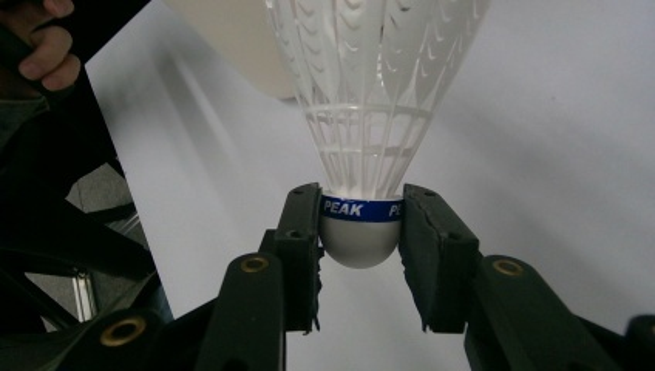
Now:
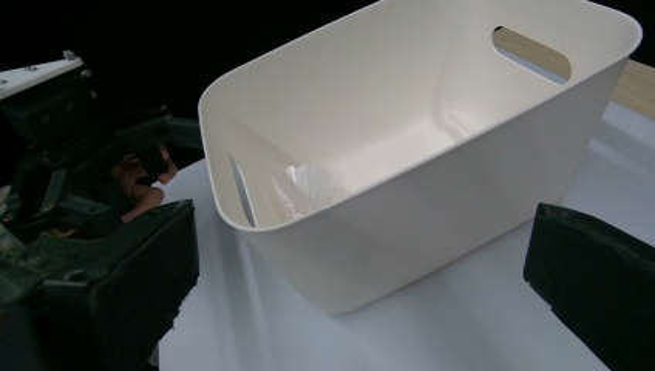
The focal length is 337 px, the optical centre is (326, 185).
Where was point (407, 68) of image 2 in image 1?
out of view
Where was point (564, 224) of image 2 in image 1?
on the gripper
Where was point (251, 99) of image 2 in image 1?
out of view
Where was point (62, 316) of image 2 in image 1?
on the gripper
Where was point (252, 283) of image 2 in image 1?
[209, 110]
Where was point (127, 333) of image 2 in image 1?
on the gripper
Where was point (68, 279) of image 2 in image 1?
on the gripper
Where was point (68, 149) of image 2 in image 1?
out of view
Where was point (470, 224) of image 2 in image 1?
out of view
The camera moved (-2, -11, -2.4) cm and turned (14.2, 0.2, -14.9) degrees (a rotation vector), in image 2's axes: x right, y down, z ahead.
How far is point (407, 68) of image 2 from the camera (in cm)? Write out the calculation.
In image 1: out of view, so can't triangulate
Depth ≈ 34.4 cm
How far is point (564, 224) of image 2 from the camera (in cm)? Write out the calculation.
In image 1: it moves with the camera, so can't triangulate
Depth ≈ 6.7 cm
